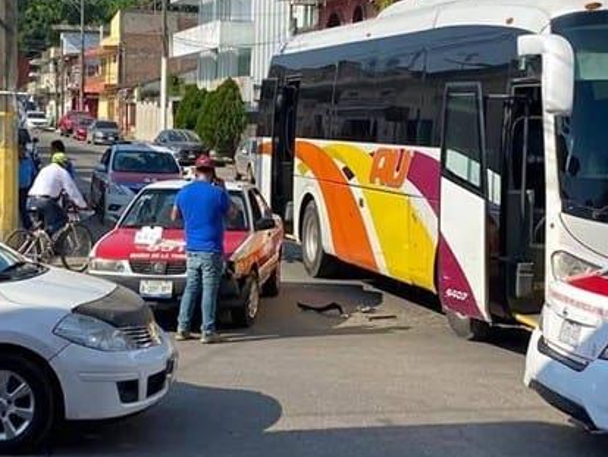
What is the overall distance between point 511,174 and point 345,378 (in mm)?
2488

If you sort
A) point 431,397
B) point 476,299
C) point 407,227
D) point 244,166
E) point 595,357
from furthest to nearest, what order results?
point 244,166 > point 407,227 > point 476,299 > point 431,397 > point 595,357

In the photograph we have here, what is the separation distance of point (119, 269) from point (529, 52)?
4.86m

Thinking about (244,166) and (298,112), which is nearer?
(298,112)

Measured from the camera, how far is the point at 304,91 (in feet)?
59.8

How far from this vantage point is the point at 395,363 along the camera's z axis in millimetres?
11138

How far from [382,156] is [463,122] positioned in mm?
2555

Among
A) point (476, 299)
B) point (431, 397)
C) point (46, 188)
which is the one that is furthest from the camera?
point (46, 188)

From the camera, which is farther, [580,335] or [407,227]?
[407,227]

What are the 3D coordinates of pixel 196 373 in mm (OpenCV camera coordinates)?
(-939, 1263, 10353)

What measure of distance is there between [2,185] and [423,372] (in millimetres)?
8564

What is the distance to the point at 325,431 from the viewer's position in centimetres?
842

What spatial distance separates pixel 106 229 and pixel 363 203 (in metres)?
8.90

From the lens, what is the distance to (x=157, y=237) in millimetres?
12607

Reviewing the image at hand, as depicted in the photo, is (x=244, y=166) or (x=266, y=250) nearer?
(x=266, y=250)

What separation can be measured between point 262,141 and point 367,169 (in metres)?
5.51

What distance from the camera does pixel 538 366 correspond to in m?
8.20

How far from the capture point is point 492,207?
11.2m

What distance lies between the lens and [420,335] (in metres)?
12.9

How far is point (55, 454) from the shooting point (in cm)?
770

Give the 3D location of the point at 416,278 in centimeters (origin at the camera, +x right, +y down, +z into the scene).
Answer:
(127, 57, 1352)

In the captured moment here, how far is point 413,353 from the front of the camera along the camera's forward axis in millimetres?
11750

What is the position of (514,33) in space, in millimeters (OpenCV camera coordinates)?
(1983, -1838, 11135)
